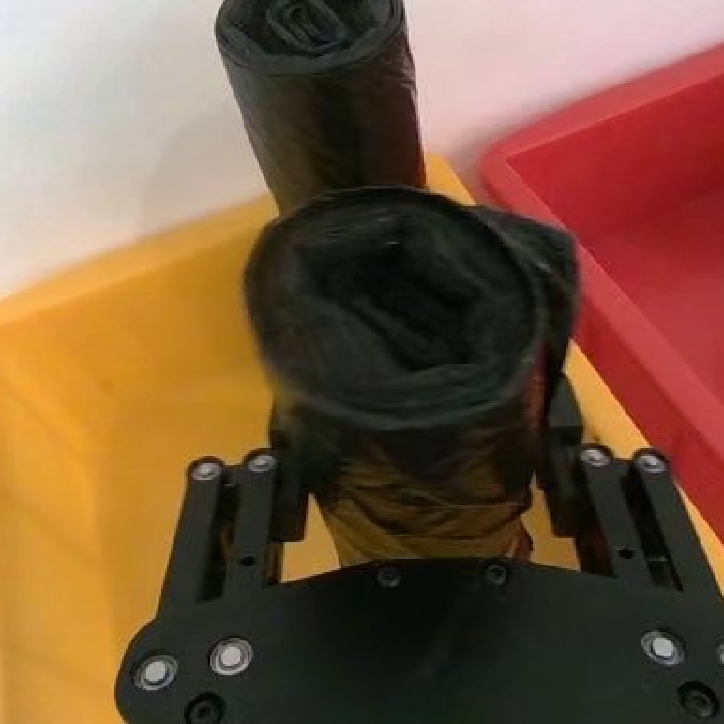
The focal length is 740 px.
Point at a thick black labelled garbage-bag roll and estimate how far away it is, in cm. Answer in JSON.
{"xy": [312, 32], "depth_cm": 16.1}
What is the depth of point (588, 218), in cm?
30.9
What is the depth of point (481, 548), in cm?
14.8
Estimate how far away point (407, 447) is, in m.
0.11
